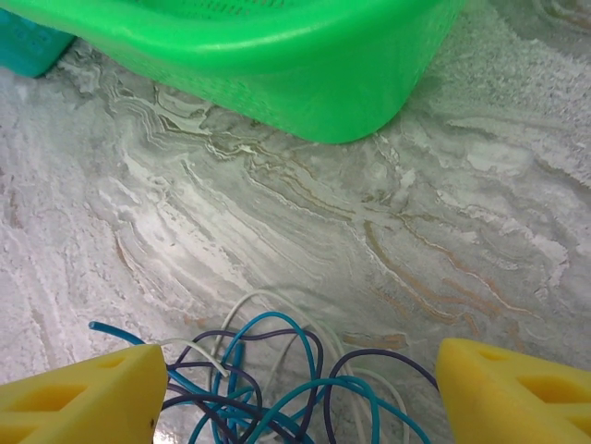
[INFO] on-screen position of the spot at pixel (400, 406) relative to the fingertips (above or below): below
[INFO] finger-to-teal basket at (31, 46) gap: 0.296 m
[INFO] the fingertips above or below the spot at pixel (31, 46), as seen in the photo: below
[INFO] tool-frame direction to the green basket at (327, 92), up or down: up
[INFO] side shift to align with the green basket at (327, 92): 0.009 m right
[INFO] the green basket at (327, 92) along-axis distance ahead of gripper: 0.056 m
